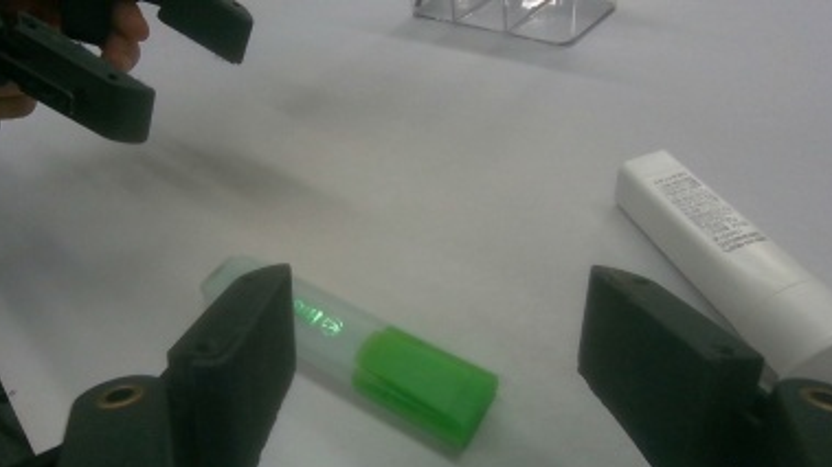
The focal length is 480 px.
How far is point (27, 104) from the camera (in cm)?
21.9
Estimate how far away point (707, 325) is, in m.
0.07
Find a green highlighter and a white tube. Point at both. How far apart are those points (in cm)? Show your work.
Green highlighter: pixel (422, 382), depth ~ 14.2 cm
White tube: pixel (784, 312), depth ~ 12.4 cm
Offset across the image ~ 9.7 cm
Depth offset = 14.2 - 12.4 = 1.8 cm
Total distance = sqrt(offset across the image**2 + depth offset**2) = sqrt(9.7**2 + 1.8**2) = 9.9 cm
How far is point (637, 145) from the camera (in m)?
0.21
